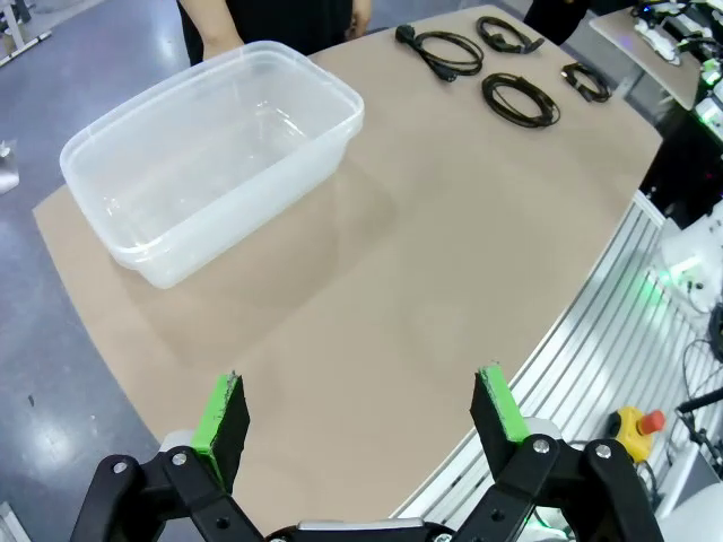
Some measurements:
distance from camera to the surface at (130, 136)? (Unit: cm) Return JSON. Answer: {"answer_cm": 43.3}
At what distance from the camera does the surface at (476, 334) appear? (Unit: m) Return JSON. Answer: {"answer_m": 0.479}
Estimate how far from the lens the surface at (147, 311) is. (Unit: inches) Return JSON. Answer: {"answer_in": 16.6}
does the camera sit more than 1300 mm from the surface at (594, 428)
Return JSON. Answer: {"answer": false}
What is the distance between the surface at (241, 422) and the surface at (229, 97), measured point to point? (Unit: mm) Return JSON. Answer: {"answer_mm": 515}
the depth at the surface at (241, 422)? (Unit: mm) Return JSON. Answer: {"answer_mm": 129}
